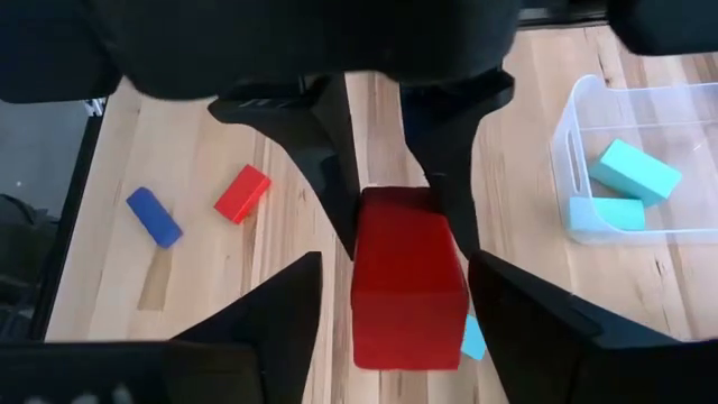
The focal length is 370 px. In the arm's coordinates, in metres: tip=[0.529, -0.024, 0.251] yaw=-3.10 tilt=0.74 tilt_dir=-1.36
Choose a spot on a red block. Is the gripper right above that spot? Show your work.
Red block: pixel (410, 295)
Spot straight below the gripper: (401, 265)
Gap right in the image ~ 0.003 m
Gap up in the image ~ -0.010 m
Image right, in the arm's axes = (cos(yaw), sin(yaw)) = (cos(-3.10), sin(-3.10)) = (-0.999, -0.042)
Image up, in the arm's axes = (-sin(yaw), cos(yaw)) = (0.042, -0.999)
Move = gap right * image right + gap up * image up = 0.003 * (-0.999, -0.042) + (-0.010) * (0.042, -0.999) = (-0.003, 0.010) m
Target = tip + move = (0.529, -0.024) + (-0.003, 0.010) = (0.526, -0.014) m
Distance to move = sqrt((-0.003)**2 + 0.010**2) = 0.010 m
Lined up (within 0.02 m)? 0.010 < 0.02, so yes
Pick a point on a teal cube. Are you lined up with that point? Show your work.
Teal cube: pixel (626, 170)
Spot straight below the gripper: (401, 265)
Gap right in the image ~ 0.192 m
Gap up in the image ~ 0.125 m
Image right, in the arm's axes = (cos(yaw), sin(yaw)) = (cos(-3.10), sin(-3.10)) = (-0.999, -0.042)
Image up, in the arm's axes = (-sin(yaw), cos(yaw)) = (0.042, -0.999)
Move = gap right * image right + gap up * image up = 0.192 * (-0.999, -0.042) + 0.125 * (0.042, -0.999) = (-0.187, -0.133) m
Target = tip + move = (0.529, -0.024) + (-0.187, -0.133) = (0.342, -0.157) m
Distance to move = sqrt((-0.187)**2 + (-0.133)**2) = 0.229 m
Lined up (within 0.02 m)? 0.229 >= 0.02, so no
